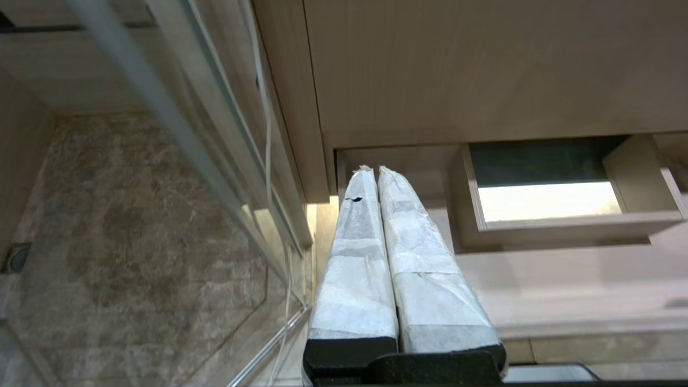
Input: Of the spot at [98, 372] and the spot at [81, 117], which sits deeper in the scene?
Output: the spot at [81, 117]
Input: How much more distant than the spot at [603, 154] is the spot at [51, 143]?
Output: 0.197 metres
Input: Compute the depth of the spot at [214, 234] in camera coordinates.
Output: 0.938 metres
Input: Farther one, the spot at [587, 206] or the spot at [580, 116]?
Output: the spot at [587, 206]
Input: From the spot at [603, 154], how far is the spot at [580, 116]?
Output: 0.291 metres
